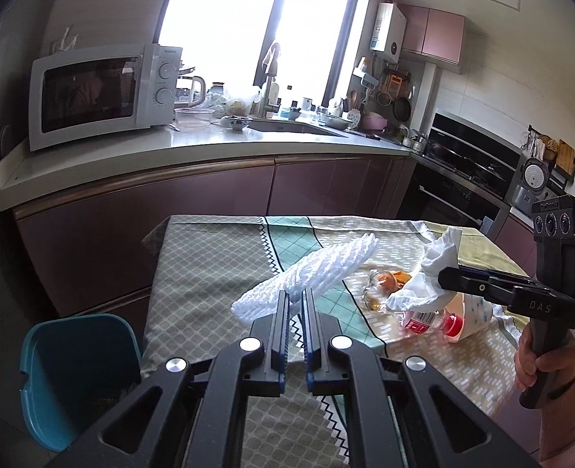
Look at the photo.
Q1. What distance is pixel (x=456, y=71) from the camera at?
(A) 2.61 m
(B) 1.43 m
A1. B

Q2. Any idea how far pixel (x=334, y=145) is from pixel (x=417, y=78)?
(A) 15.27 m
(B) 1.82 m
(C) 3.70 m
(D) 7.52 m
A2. B

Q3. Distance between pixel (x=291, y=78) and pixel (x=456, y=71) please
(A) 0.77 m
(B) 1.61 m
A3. B

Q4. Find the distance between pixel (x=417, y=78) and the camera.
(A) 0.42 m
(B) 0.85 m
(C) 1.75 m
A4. C

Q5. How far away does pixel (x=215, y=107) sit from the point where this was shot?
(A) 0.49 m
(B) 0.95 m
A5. B

